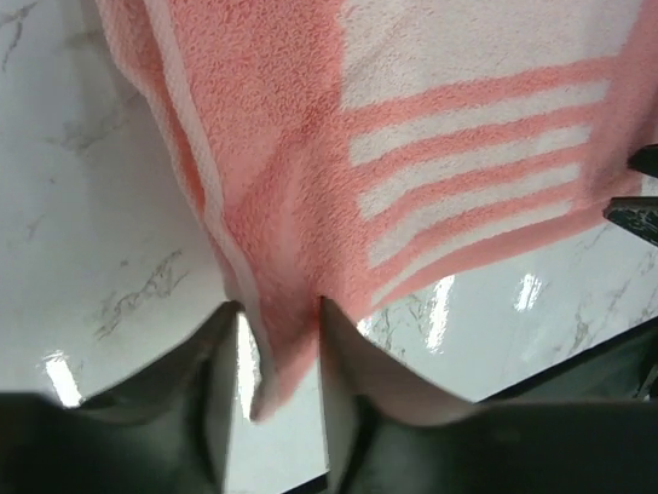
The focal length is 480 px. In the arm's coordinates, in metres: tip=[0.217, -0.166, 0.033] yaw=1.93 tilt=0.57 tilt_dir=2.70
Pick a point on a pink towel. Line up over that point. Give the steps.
Pink towel: at (386, 126)
Where the gripper would land: (276, 311)
Error right in the image ~ 0.046 m
Error up in the image ~ 0.050 m
Image right, in the arm's axes = (cos(yaw), sin(yaw)) = (cos(1.93), sin(1.93)) = (-0.352, 0.936)
Image up, in the arm's axes = (-sin(yaw), cos(yaw)) = (-0.936, -0.352)
Move = error right * image right + error up * image up = 0.046 * (-0.352, 0.936) + 0.050 * (-0.936, -0.352) = (-0.063, 0.025) m
Goal = tip + move = (0.217, -0.166) + (-0.063, 0.025) = (0.154, -0.141) m
Length of the move = sqrt((-0.063)**2 + 0.025**2) = 0.068 m
Already lined up (within 0.02 m)? 0.068 >= 0.02, so no
